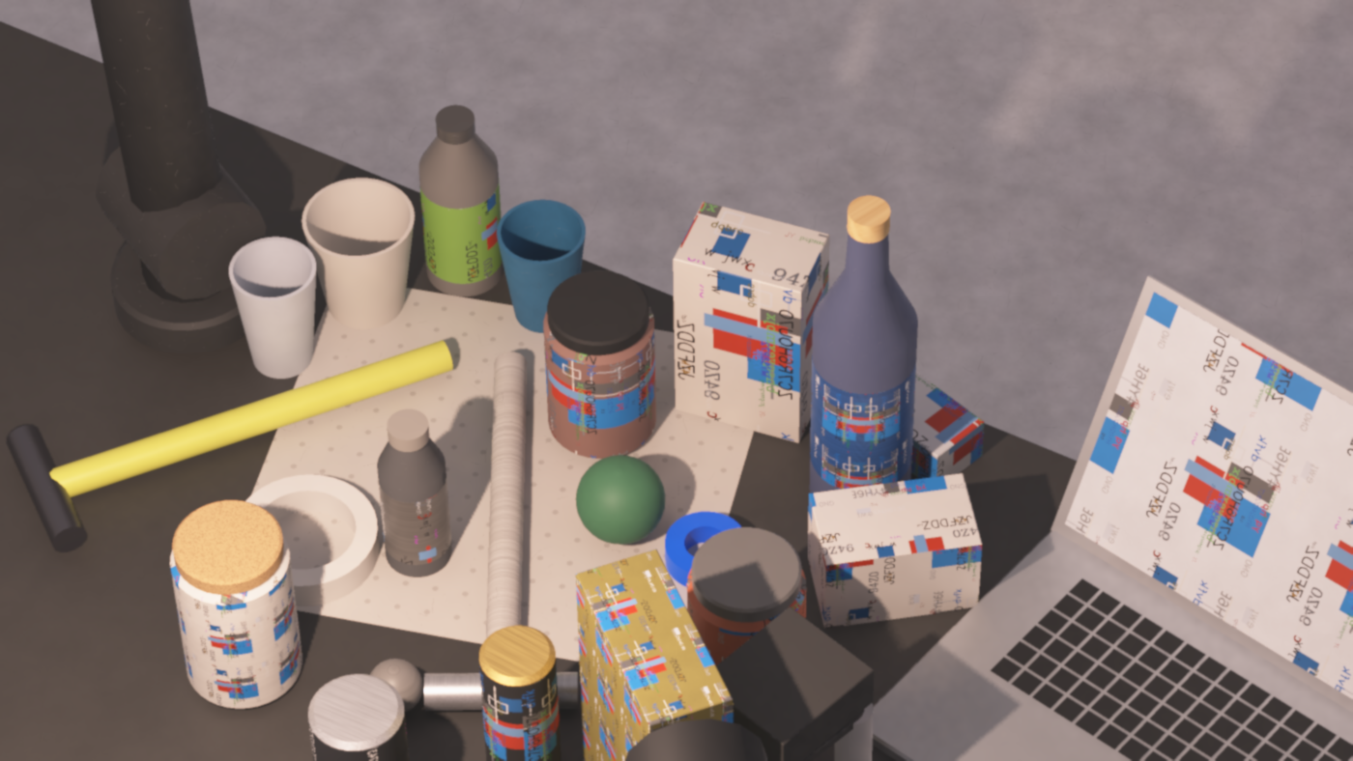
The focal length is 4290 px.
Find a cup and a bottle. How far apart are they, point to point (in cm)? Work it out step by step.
Cup: pixel (276, 303), depth: about 323.7 cm
Bottle: pixel (460, 207), depth: about 329.5 cm
Gap in the image plane: about 15.5 cm
Depth gap = 329.5 - 323.7 = 5.8 cm
Total distance = sqrt(gap in the image plane^2 + depth gap^2) = sqrt(15.5^2 + 5.8^2) = 16.5 cm
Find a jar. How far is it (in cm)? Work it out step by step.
Position in the image: (600, 364)
Edge pixels: (596, 270), (603, 457)
Apparent size = sqrt((603 - 596)^2 + (457 - 270)^2) = 187 px
Actual size: about 14.5 cm
Depth = focal length * actual size / apparent size = 4290 * 14.5 / 187 = 332.6 cm
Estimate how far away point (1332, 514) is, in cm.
304.8
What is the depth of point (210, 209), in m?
3.24
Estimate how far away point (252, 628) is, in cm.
303.1
